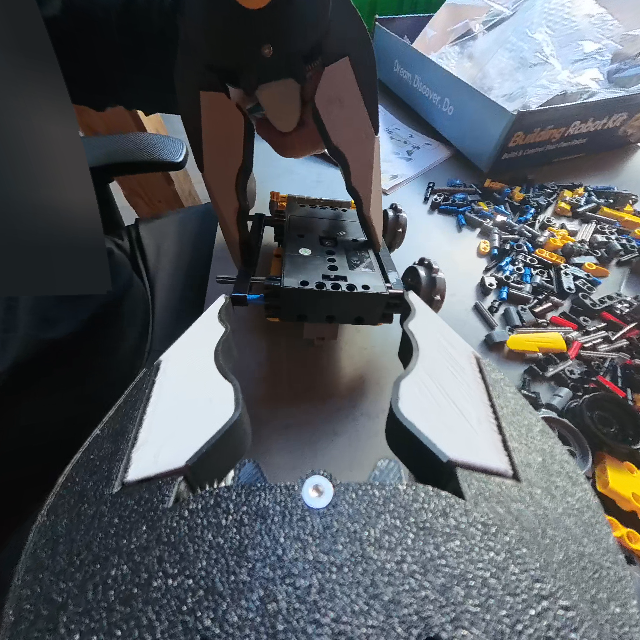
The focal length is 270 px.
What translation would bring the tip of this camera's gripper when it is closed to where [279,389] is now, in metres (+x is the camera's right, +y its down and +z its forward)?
(-0.027, 0.061, 0.027)

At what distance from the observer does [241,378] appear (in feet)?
0.604

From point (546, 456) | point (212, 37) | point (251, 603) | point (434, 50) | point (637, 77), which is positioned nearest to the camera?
point (251, 603)

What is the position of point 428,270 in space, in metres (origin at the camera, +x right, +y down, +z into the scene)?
(0.062, -0.028, 0.152)

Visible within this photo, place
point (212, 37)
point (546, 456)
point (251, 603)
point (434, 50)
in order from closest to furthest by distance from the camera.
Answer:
1. point (251, 603)
2. point (546, 456)
3. point (212, 37)
4. point (434, 50)

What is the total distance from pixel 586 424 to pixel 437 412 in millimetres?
139

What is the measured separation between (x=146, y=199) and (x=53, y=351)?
97.0 centimetres

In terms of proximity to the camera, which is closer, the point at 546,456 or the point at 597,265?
the point at 546,456

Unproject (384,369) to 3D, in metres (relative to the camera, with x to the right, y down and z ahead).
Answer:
(0.044, 0.034, 0.185)

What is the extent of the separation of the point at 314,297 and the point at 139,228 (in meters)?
0.384

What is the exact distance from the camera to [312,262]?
0.149 metres

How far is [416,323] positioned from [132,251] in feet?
1.343

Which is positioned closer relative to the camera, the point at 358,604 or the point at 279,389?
the point at 358,604

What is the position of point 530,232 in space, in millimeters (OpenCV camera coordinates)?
(190, -79, 243)

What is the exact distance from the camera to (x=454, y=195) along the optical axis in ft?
0.908

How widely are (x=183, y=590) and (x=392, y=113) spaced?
1.610 feet

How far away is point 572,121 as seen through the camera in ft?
0.861

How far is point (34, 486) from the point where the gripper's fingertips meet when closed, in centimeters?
28.1

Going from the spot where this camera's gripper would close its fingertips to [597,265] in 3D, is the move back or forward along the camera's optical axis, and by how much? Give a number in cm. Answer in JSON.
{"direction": "forward", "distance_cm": 6.9}

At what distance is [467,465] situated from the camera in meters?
0.060

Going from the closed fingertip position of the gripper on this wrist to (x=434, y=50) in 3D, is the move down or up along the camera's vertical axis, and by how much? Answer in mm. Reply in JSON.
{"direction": "up", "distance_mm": 347}

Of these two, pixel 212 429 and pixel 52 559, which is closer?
pixel 52 559

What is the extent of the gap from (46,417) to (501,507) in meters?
0.300

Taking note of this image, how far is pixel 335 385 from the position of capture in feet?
0.590

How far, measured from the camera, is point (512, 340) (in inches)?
7.26

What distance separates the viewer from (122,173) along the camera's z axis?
386mm

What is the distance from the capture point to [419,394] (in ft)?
0.253
